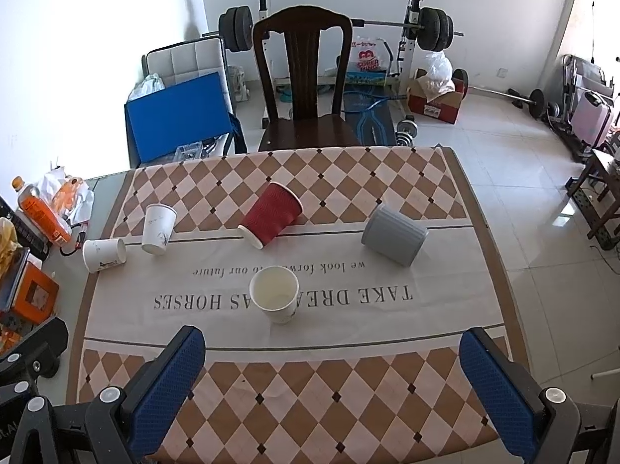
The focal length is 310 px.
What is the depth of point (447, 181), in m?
0.709
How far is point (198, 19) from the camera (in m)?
1.662
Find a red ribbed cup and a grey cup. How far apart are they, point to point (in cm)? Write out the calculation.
Red ribbed cup: pixel (277, 207), depth ≈ 56.5 cm
Grey cup: pixel (390, 234), depth ≈ 53.4 cm
Difference in the image plane ≈ 21.1 cm
Depth difference = 56.5 − 53.4 = 3.1 cm
Straight-line distance = √(difference in the image plane² + depth difference²) = √(21.1² + 3.1²) = 21.3 cm
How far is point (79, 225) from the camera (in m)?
0.625
